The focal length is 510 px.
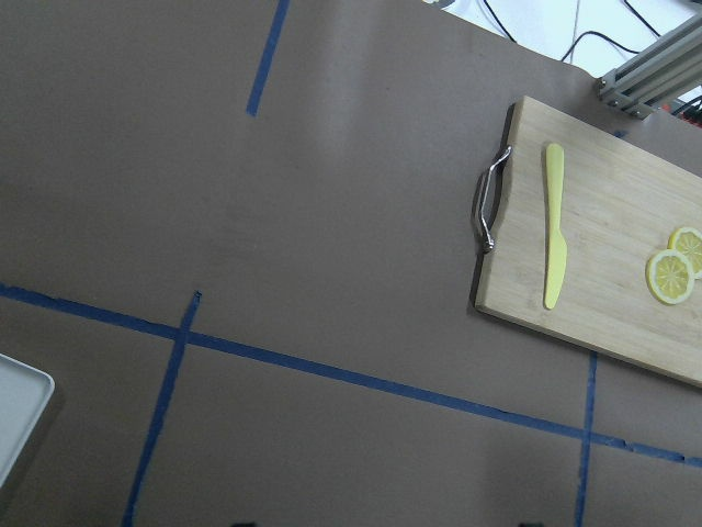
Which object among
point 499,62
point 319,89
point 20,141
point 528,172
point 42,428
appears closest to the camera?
point 42,428

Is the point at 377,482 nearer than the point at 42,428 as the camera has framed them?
No

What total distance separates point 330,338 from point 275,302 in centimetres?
5.8

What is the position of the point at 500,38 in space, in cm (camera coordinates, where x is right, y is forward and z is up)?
(16.7, 57.0, 25.4)

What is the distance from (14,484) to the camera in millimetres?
366

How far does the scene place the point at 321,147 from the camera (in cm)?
48.4

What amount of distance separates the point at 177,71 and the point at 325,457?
1.187 feet

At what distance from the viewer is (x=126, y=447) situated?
0.391m

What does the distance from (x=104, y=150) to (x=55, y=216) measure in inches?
2.65

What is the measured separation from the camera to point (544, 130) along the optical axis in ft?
1.792

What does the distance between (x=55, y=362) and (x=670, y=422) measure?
23.43 inches

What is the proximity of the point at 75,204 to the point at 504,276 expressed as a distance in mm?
387

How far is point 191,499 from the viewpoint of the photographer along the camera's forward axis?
0.398 m

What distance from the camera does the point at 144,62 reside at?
17.67 inches

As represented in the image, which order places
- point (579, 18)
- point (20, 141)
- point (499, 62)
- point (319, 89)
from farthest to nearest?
point (579, 18) > point (499, 62) > point (319, 89) > point (20, 141)

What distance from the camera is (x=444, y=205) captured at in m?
0.512

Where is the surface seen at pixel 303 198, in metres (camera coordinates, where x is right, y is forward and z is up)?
(-0.044, 0.469, 0.063)

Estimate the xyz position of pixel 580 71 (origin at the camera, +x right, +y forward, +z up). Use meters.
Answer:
(0.268, 0.595, 0.227)

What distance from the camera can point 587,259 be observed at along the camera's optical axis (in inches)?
20.94

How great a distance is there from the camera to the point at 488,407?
0.485 metres

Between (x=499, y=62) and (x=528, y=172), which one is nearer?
(x=528, y=172)

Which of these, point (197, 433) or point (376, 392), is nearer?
point (197, 433)

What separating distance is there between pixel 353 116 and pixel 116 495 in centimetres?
38.4
